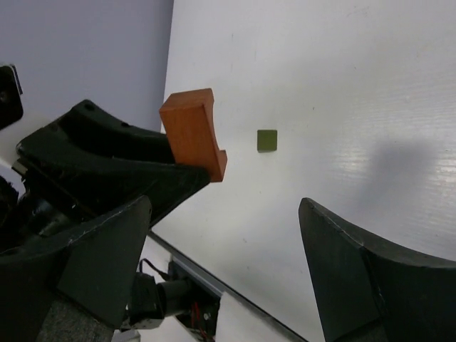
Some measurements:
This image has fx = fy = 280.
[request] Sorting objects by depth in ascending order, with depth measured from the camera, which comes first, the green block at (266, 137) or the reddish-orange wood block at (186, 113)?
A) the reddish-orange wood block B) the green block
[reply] A
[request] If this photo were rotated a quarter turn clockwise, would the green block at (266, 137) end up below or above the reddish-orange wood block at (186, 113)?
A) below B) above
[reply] A
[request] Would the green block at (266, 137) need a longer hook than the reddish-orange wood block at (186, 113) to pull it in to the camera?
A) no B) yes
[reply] B
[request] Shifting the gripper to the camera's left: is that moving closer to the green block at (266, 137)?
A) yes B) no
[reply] B
